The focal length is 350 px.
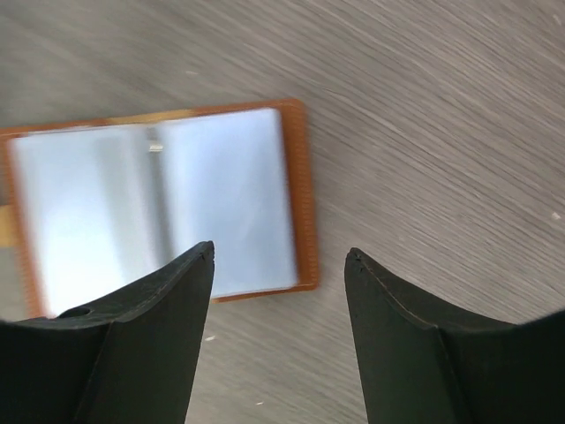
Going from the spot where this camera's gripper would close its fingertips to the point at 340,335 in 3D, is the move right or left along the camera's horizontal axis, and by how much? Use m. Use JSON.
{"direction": "right", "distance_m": 0.035}

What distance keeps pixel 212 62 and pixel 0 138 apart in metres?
0.118

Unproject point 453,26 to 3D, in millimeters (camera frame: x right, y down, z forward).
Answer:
(91, -99, 183)

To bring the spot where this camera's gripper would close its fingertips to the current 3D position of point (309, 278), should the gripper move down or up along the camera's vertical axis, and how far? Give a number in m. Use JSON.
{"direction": "down", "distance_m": 0.020}

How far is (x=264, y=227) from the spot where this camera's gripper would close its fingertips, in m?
0.043

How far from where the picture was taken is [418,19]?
0.182 m

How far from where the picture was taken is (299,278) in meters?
0.194

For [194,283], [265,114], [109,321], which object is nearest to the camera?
[109,321]

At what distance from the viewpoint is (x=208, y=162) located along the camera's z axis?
18.5cm

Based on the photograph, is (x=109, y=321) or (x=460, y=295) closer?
(x=109, y=321)

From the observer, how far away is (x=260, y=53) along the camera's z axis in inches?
7.12

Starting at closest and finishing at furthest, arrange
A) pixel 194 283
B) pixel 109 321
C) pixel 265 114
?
1. pixel 109 321
2. pixel 194 283
3. pixel 265 114

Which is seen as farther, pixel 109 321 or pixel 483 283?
pixel 483 283

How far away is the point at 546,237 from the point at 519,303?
0.042 metres

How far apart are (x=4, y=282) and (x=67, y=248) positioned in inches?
1.63

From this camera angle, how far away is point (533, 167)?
0.193 metres

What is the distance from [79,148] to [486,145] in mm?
222

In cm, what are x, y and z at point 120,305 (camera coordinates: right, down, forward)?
(-3.9, 2.2, 8.1)

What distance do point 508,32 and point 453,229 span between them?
0.110 metres

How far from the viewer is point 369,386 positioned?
0.348 feet

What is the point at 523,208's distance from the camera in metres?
0.195

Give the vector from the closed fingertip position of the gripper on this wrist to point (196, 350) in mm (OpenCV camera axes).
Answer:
(-29, 32, -25)

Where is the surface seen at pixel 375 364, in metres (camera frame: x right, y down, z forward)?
(0.027, 0.044, 0.099)

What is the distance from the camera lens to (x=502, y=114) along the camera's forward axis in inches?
7.45

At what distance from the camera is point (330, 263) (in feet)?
0.637

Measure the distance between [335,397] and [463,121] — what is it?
17.5cm
